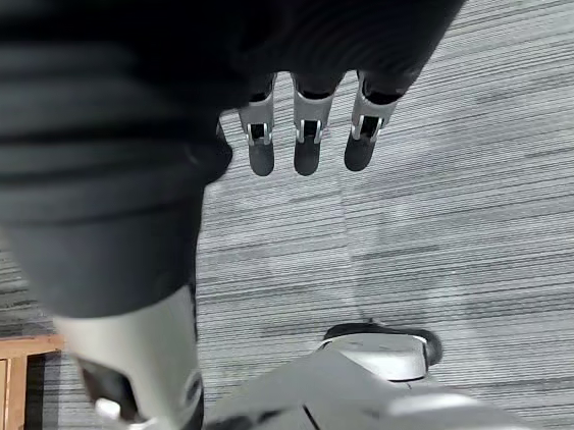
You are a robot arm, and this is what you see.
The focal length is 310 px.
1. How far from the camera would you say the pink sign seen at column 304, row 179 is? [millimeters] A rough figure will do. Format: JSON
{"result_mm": null}
2. What's the depth to the grey striped floor seen at column 465, row 210? [millimeters] A rough figure will do. Format: JSON
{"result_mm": 579}
3. Taking depth into account, what's the distance between the point at column 486, row 352 and the point at column 451, row 343? [millimeters] A rough figure will do. Format: JSON
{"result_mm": 56}
